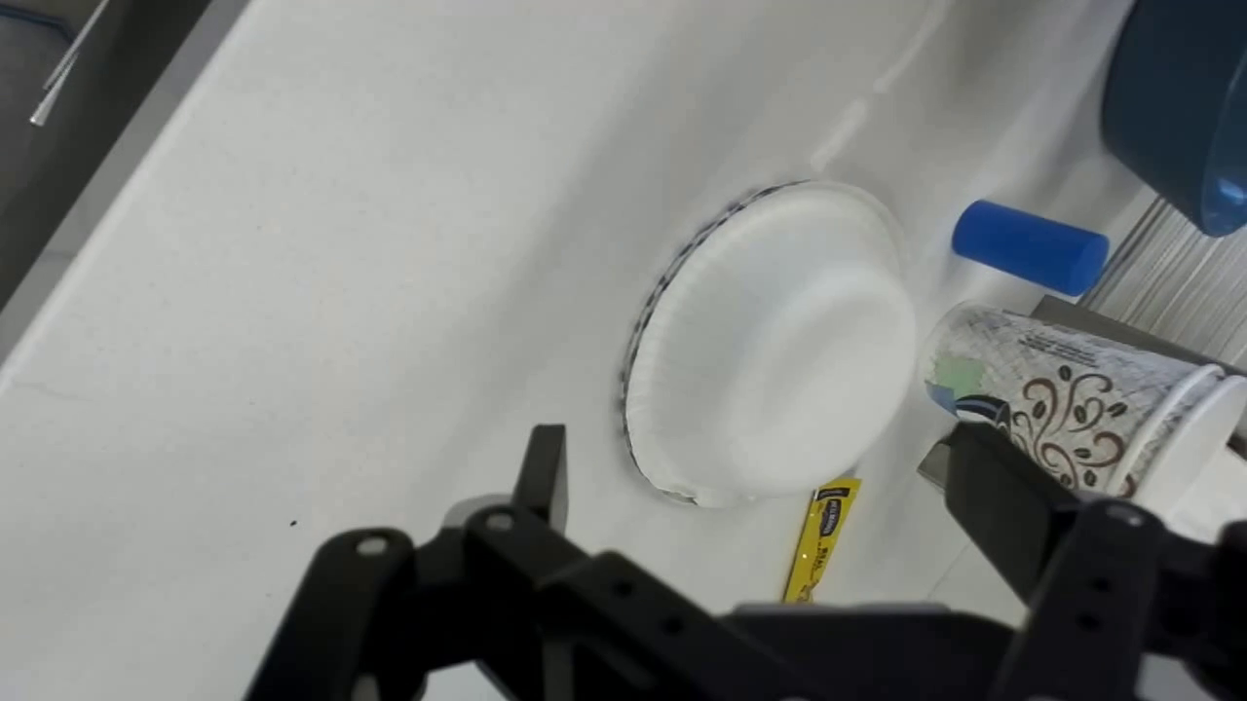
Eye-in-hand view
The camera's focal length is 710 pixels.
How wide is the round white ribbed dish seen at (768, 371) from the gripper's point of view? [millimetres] Close to 121 mm.
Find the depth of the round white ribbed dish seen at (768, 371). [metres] 0.268 m, roughly.
